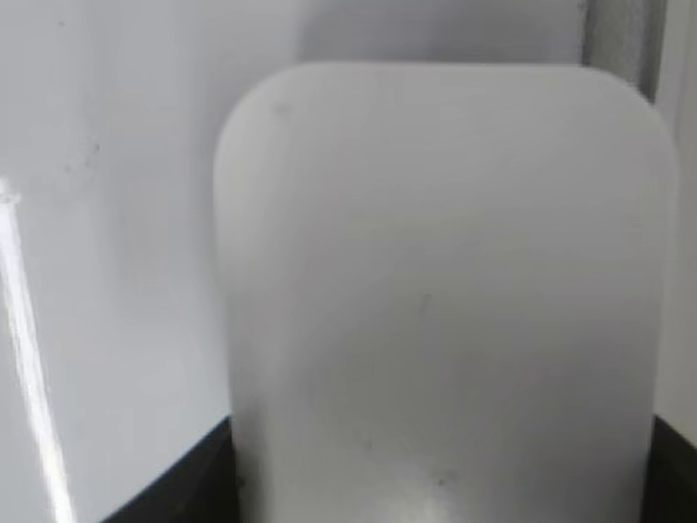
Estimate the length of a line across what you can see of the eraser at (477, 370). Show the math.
True size ≈ 5.9 cm
Edge pixels: (230, 370), (655, 370)
Apparent size = 655 − 230 = 425 px
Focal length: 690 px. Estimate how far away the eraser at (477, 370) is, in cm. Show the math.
Distance from the camera = focal length × true size ÷ apparent size = 690 × 5.9 ÷ 425 = 9.6 cm
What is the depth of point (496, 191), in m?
0.089
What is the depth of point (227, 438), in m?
0.105
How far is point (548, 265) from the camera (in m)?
0.092
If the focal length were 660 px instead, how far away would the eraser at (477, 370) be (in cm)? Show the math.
Distance from the camera = focal length × true size ÷ apparent size = 660 × 5.9 ÷ 425 = 9.2 cm
